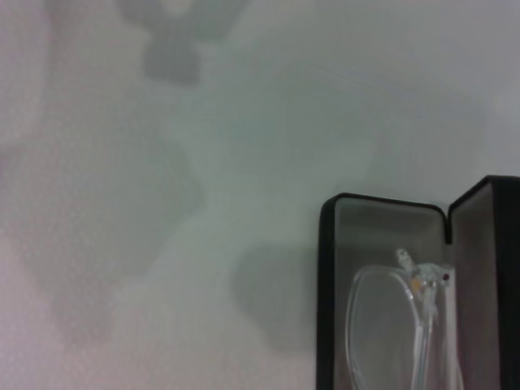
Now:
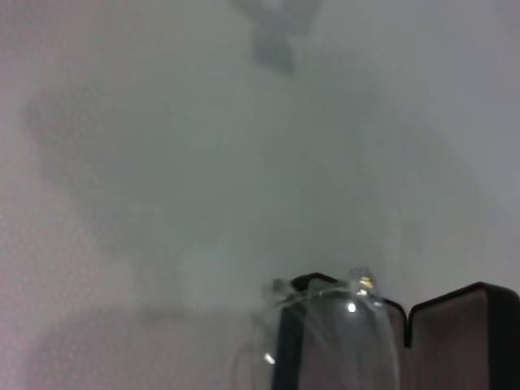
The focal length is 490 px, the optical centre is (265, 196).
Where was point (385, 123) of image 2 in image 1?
[412, 28]
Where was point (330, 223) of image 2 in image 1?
[359, 144]
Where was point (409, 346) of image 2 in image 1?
[450, 243]
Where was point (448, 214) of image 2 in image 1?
[499, 105]
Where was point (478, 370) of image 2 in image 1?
[489, 258]
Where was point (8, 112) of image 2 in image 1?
[52, 117]
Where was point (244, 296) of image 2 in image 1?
[280, 225]
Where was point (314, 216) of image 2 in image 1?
[341, 141]
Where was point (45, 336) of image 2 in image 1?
[119, 281]
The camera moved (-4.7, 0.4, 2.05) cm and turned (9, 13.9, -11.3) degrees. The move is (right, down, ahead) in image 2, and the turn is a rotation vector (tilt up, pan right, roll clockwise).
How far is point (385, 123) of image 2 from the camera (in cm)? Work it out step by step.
Same point in image 1: (412, 28)
Lens distortion: small
Without the rotation = (412, 28) rotated by (-9, -13.9, 11.3) degrees = (307, 134)
Shift in x = 307 - 385 = -78 px
Pixels from centre = 307 - 265 = 42 px
Depth = (focal length * move right - pixels from centre * move ahead) / shift = (490 * (-4.7) - 42 * 2.05) / (-78) = (-2303 - 86.1) / (-78) = -2389.1 / (-78) = 30.6 cm
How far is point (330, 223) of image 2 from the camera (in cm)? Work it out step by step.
Same point in image 1: (359, 144)
Lens distortion: small
Without the rotation = (359, 144) rotated by (-9, -13.9, 11.3) degrees = (240, 229)
Shift in x = 240 - 330 = -90 px
Pixels from centre = 240 - 265 = -25 px
Depth = (focal length * move right - pixels from centre * move ahead) / shift = (490 * (-4.7) - (-25) * 2.05) / (-90) = (-2303 - (-51.25)) / (-90) = -2251.75 / (-90) = 25.0 cm
